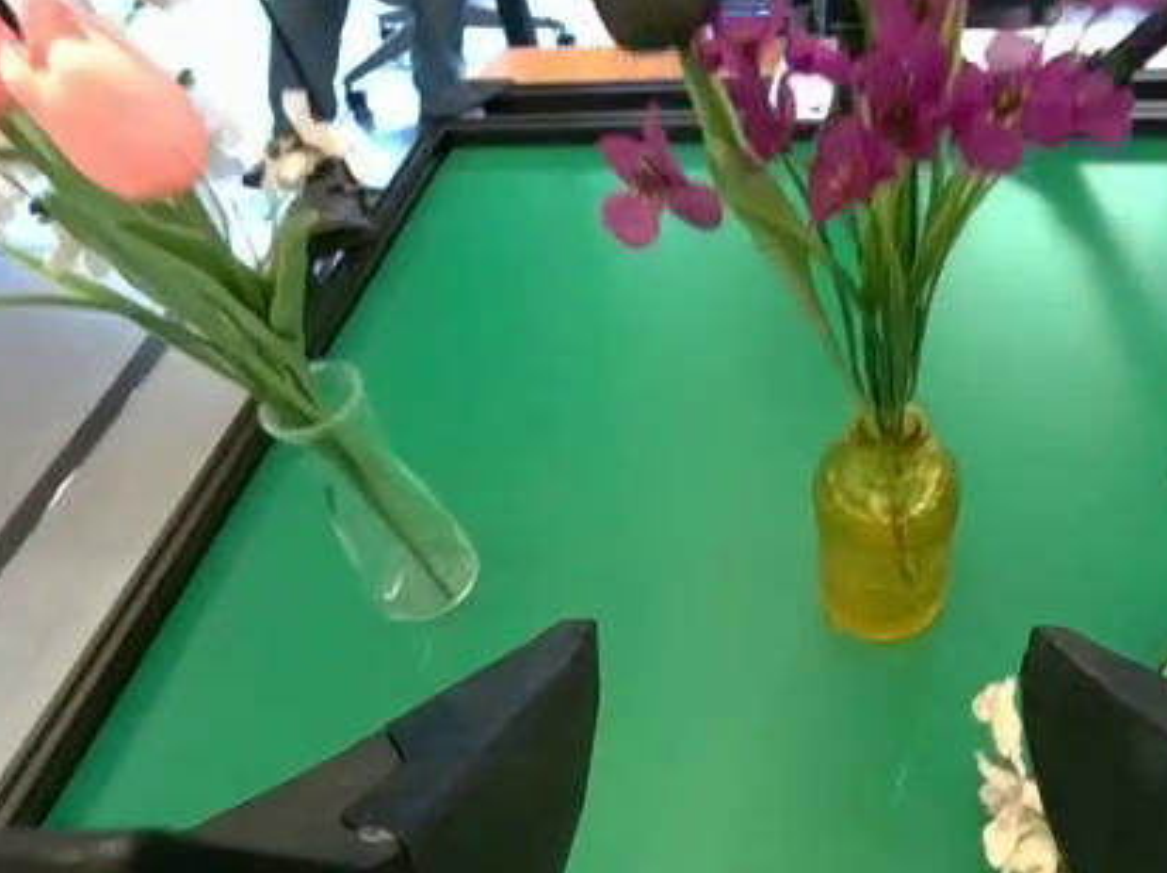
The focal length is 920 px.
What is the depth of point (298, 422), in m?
0.38
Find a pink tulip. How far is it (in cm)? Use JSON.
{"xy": [114, 108], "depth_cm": 21.7}
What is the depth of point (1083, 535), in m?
0.48
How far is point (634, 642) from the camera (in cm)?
46.9
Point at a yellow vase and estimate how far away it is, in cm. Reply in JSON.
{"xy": [885, 484], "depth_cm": 37.2}
